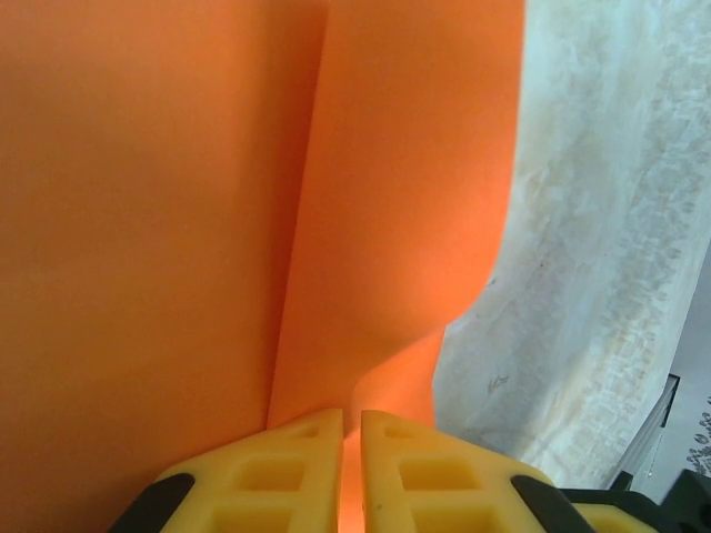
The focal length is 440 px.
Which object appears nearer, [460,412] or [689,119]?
[460,412]

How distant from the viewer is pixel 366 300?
85 mm

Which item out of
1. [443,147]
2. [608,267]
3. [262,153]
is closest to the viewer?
[262,153]

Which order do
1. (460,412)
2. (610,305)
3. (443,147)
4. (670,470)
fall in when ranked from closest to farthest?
(443,147)
(460,412)
(610,305)
(670,470)

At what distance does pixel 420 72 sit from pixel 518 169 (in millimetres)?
56

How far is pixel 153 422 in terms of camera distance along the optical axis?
6.5 cm

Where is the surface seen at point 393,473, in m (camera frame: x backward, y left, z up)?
(-0.065, -0.007, -0.030)

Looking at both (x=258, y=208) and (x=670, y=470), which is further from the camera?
(x=670, y=470)

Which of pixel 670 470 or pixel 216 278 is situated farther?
pixel 670 470

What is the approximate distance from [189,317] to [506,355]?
0.12 meters

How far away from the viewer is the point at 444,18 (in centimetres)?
7.8

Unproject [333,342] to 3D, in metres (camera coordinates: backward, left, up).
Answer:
(-0.083, 0.003, -0.014)

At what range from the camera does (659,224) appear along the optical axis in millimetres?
262

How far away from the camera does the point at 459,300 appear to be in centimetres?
11.1

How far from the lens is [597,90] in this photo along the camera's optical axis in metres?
0.14

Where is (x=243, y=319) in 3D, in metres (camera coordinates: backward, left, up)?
(-0.071, 0.017, -0.008)

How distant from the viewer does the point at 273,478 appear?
7.1cm

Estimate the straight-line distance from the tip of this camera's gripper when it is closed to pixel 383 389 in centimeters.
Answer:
1.1

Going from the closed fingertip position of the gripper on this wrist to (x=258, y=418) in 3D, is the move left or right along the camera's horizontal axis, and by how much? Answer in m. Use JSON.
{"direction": "left", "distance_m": 0.017}

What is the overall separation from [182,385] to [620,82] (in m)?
0.18

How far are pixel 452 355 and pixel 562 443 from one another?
0.16m

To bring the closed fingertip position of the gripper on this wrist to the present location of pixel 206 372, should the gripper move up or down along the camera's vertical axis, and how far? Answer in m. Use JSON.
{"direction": "up", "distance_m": 0.018}

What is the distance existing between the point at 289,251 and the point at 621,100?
0.509 feet

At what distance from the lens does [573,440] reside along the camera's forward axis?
255mm

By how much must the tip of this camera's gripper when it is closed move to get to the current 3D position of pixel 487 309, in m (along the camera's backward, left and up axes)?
(-0.037, -0.041, 0.023)

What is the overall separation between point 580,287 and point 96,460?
18.6 cm

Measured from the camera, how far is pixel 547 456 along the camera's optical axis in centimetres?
22.4
